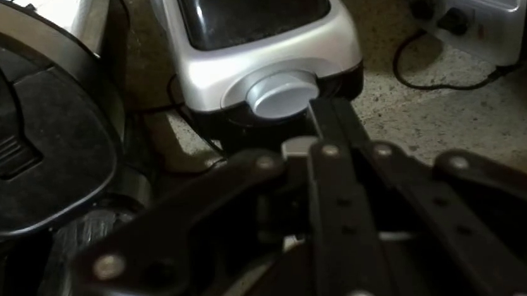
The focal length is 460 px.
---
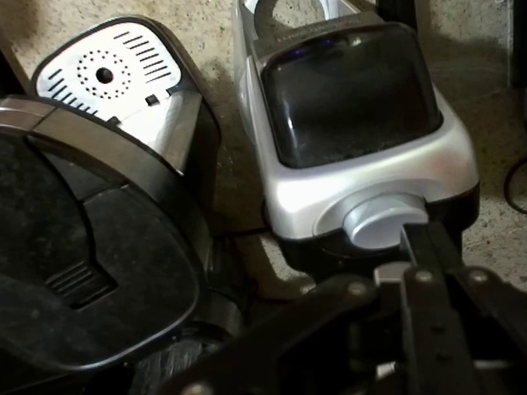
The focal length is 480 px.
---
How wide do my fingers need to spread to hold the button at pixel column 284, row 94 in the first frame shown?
about 25 mm
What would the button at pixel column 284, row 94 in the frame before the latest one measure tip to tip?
about 40 mm
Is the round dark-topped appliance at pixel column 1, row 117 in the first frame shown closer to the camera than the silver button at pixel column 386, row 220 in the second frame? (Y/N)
N
